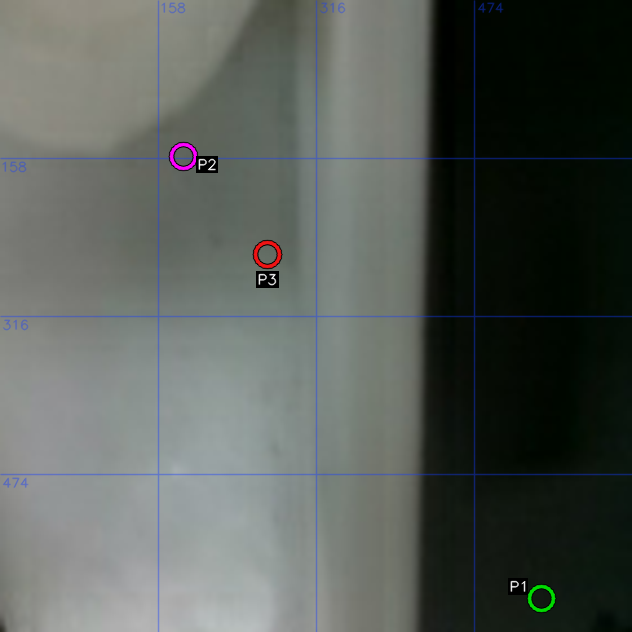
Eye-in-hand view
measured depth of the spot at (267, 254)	9.4 centimetres
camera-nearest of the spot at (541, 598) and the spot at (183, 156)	the spot at (183, 156)
